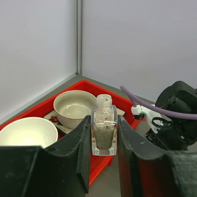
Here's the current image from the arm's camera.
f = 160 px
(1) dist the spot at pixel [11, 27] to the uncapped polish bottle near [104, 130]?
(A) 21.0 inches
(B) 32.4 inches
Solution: (A)
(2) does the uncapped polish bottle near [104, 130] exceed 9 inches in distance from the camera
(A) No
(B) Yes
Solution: (A)
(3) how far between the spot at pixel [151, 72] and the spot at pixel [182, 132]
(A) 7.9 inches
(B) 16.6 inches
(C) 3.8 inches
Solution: (B)
